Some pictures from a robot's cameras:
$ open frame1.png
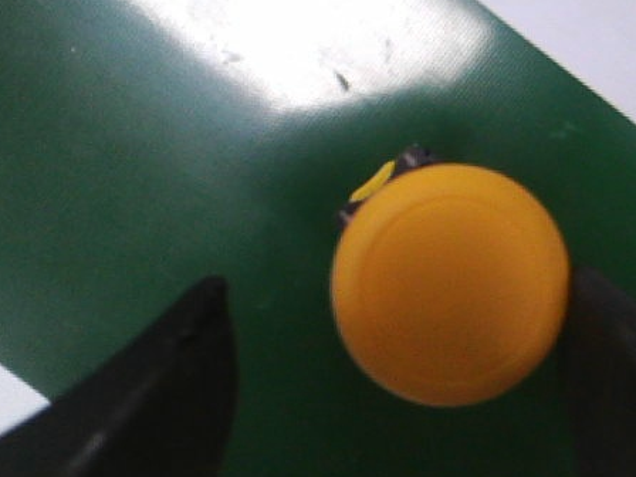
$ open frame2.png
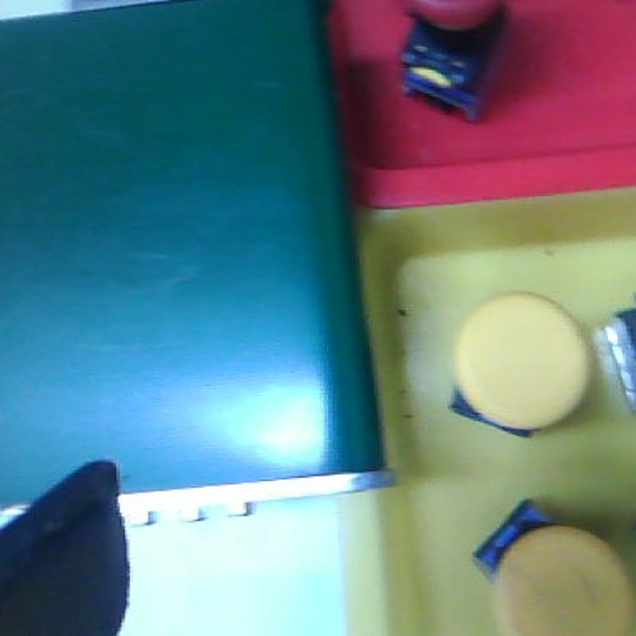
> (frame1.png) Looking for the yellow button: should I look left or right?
Right
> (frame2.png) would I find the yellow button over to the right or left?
Right
